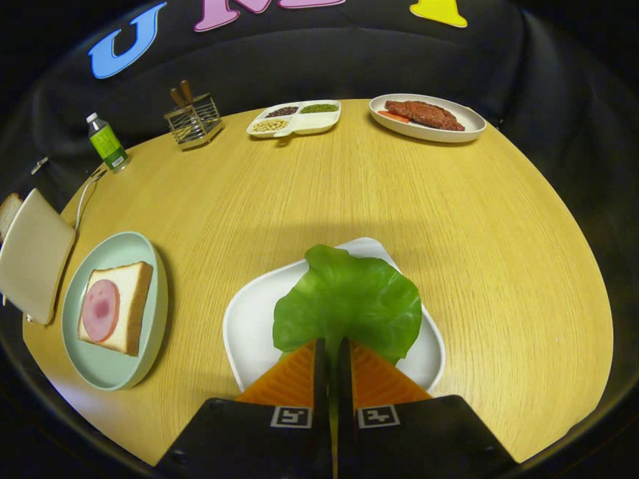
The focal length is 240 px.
> does the point at (x=151, y=358) exceed 11 centimeters in distance from the camera
Yes.
> Based on this photo, what's the distance between the point at (x=360, y=360) and the point at (x=269, y=362)?
7.6 centimeters.
> How far does the camera sit from the point at (x=236, y=168)?
33.2 centimeters.
> Where along the depth axis is the point at (x=266, y=102), counting from the camera?
54.4 centimeters.
